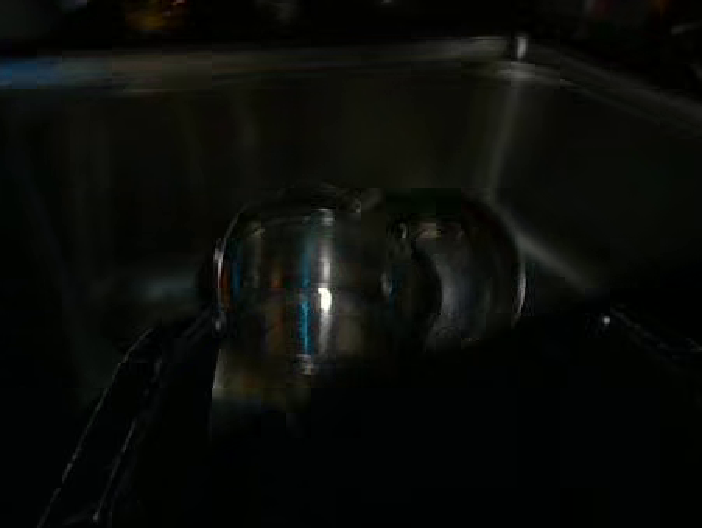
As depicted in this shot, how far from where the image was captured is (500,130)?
643 millimetres

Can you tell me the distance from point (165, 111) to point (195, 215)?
8.9 centimetres

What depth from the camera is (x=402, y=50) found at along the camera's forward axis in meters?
0.593

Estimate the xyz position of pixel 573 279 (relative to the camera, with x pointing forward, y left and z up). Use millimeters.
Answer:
(617, -220, -15)

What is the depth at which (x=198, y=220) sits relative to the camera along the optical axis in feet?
1.754

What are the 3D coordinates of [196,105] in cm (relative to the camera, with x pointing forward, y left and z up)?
(49.8, 12.1, 12.5)

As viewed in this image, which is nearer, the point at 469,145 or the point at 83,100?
the point at 83,100

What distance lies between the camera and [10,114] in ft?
1.345

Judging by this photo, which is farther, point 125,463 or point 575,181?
point 575,181

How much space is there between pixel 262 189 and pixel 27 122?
19.8 cm

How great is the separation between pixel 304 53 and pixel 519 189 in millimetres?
265

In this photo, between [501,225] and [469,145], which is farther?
[469,145]

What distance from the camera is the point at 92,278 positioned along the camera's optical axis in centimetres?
47.5

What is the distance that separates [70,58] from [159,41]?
6.7 centimetres

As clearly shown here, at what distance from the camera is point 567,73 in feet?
2.050

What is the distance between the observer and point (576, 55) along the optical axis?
0.634 m

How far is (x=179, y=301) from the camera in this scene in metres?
0.527
